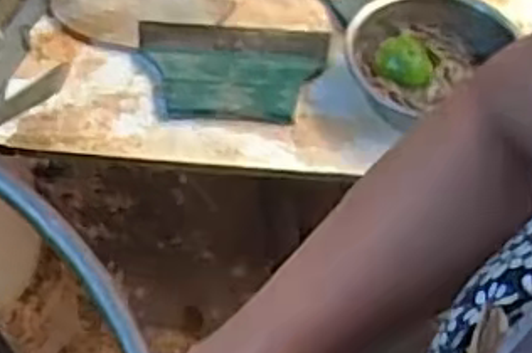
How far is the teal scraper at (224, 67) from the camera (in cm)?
93.7
